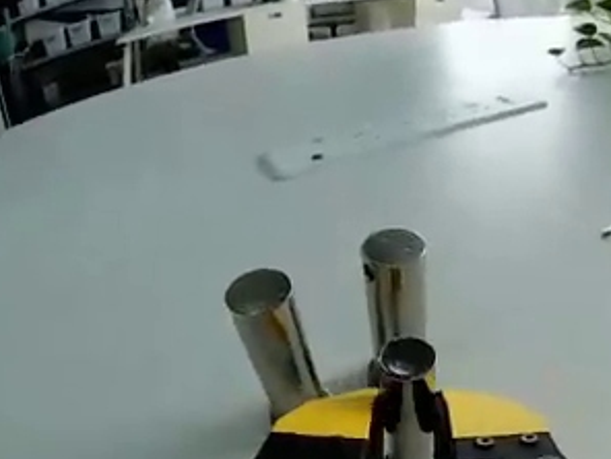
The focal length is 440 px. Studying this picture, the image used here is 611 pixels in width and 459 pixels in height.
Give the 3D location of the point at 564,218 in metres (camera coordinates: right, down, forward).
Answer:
(0.155, -0.005, 0.230)

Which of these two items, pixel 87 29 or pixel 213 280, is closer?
pixel 213 280

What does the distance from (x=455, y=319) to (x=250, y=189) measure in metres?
0.19

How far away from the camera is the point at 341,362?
17.6 centimetres

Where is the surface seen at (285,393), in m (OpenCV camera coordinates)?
(-0.008, 0.054, 0.138)

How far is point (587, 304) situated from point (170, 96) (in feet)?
2.11

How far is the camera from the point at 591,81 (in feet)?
1.52

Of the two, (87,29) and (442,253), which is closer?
(442,253)

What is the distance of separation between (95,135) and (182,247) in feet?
1.20

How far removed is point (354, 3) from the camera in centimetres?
338.6

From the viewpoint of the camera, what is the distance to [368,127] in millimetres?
401

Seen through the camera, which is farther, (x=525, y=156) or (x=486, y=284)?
(x=525, y=156)

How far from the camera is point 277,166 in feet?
1.15

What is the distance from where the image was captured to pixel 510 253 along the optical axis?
0.21m

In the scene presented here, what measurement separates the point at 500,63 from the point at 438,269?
0.51 metres

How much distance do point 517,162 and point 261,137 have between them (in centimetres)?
23.7

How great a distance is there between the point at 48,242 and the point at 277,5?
2611 mm

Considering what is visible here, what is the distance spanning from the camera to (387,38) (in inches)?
33.29

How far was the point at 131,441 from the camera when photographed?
6.11 inches

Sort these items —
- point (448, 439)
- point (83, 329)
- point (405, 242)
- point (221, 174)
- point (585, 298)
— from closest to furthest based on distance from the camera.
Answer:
point (448, 439), point (405, 242), point (585, 298), point (83, 329), point (221, 174)

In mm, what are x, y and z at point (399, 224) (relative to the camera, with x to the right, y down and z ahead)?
(56, -3, 255)

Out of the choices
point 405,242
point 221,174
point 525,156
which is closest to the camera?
point 405,242

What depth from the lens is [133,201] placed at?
341 millimetres
